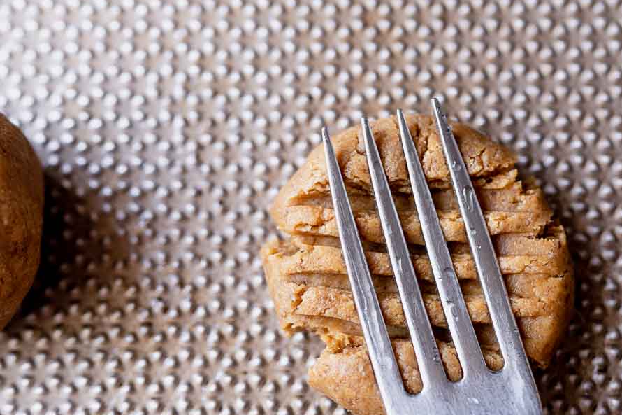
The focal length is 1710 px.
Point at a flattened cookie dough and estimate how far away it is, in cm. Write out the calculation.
Pixel: (327, 280)
Opposite edges: (267, 278), (563, 235)
Size in the image = sqrt((563 - 267)^2 + (278 - 235)^2) = 299 px
Physical size: about 4.9 cm
Depth = focal length * physical size / size in the image = 1710 * 4.9 / 299 = 28.0 cm
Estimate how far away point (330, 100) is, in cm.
29.6
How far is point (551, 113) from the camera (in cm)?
29.6
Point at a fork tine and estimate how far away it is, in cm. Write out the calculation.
Pixel: (404, 266)
Opposite edges: (363, 118), (434, 380)
Size in the image = sqrt((434 - 363)^2 + (380 - 118)^2) = 271 px
Physical size: about 4.3 cm
Depth = focal length * physical size / size in the image = 1710 * 4.3 / 271 = 27.1 cm
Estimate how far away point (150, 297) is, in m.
0.29
